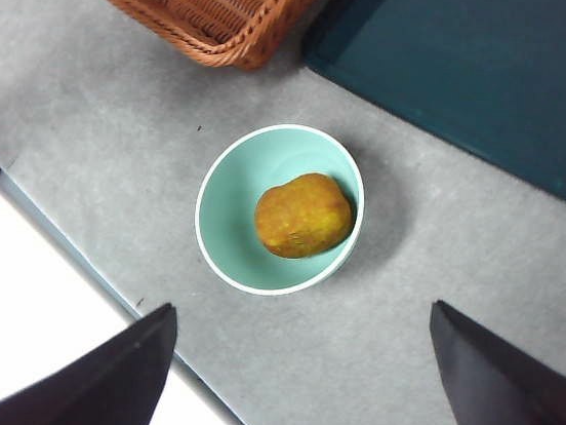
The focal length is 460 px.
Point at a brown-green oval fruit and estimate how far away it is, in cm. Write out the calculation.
Pixel: (302, 217)
Endpoints: (259, 235), (345, 199)
Size in pixels = √((345 − 259)² + (235 − 199)²) = 93 px
Physical size ≈ 6.3 cm
Depth = focal length × physical size / size in pixels = 460 × 6.3 / 93 = 31.2 cm
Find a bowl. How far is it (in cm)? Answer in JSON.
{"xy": [273, 155], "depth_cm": 34.6}
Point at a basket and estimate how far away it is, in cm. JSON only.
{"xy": [228, 12], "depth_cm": 43.7}
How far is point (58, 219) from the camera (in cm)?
43.4
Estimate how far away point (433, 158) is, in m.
0.34
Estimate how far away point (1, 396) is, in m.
0.39
